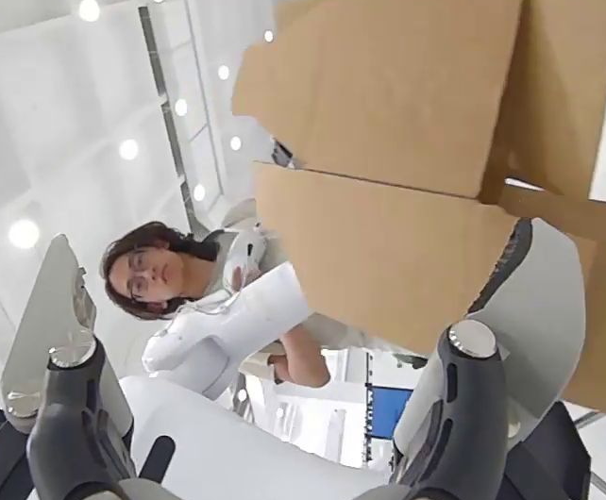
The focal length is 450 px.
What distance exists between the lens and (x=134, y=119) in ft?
14.911

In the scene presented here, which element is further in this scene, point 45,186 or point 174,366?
point 45,186

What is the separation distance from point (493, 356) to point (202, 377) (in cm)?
61.4

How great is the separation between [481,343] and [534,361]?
0.040 feet

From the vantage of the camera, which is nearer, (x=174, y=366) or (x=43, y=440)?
(x=43, y=440)

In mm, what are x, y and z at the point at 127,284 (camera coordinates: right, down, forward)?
(-430, 83, 1084)

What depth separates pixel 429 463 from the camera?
73 mm

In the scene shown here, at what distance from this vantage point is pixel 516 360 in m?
0.089

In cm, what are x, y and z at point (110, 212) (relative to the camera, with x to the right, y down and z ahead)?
(-193.4, -36.4, 439.4)

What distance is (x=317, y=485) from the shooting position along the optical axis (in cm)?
46.5

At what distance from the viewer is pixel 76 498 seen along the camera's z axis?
0.215ft

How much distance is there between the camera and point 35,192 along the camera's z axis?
11.891 ft

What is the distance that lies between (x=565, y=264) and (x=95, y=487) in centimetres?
9.6

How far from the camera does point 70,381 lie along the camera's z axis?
0.278 ft

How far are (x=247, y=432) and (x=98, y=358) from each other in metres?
0.445

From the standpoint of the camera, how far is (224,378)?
674 millimetres

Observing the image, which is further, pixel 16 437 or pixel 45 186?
pixel 45 186
